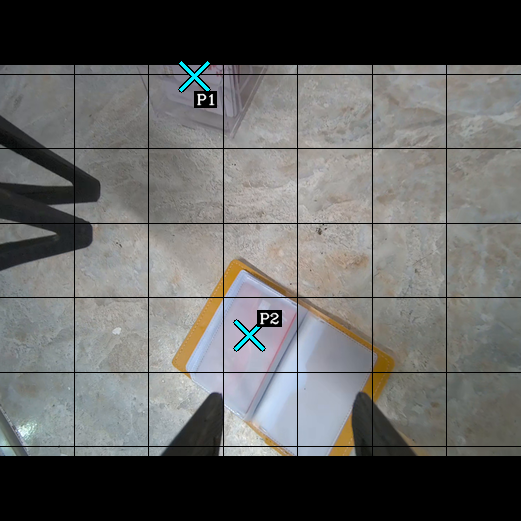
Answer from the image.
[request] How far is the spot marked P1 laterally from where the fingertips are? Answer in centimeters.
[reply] 8.7 centimeters left.
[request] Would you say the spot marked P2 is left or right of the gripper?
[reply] Left.
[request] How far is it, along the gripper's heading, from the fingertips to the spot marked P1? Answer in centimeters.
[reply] About 24.2 centimeters.
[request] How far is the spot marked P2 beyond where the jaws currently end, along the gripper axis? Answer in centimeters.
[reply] About 9.6 centimeters.
